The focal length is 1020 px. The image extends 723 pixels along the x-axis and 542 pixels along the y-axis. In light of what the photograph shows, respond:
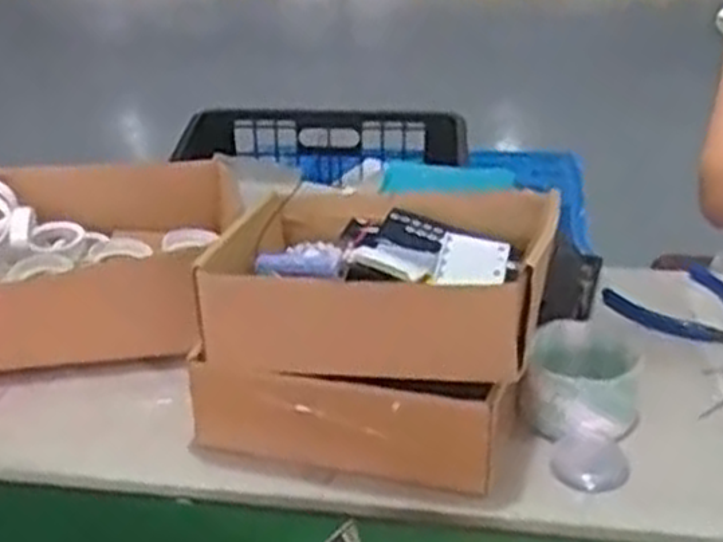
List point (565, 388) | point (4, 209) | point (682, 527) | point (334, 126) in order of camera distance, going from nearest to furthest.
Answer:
point (682, 527)
point (565, 388)
point (4, 209)
point (334, 126)

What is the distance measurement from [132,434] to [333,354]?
0.189 m

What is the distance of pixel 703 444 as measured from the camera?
2.251 feet

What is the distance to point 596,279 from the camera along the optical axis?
88.1cm

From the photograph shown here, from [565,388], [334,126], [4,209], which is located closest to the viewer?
[565,388]

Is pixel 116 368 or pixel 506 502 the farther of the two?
pixel 116 368

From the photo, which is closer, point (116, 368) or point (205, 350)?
point (205, 350)

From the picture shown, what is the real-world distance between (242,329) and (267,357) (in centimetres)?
2.6

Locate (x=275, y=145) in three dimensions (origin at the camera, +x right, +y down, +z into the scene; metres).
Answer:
(-0.128, -0.187, 1.514)

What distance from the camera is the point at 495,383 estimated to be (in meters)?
0.625

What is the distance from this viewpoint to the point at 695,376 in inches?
29.59

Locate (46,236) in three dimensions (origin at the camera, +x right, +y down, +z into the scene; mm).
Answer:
(-284, -31, 912)

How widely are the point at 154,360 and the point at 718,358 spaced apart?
16.94 inches

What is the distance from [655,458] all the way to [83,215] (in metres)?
0.542

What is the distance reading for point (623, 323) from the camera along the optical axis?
831 millimetres

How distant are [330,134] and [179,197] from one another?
58.4 centimetres

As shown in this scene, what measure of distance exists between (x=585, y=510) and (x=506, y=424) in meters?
0.090

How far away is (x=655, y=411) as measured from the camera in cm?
71.8

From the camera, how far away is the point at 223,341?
65.8cm

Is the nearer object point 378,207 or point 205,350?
point 205,350

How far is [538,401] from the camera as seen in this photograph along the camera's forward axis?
27.49 inches

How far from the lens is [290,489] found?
26.00 inches

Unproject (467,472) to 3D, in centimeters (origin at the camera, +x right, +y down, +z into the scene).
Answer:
(7.4, 14.1, 71.5)
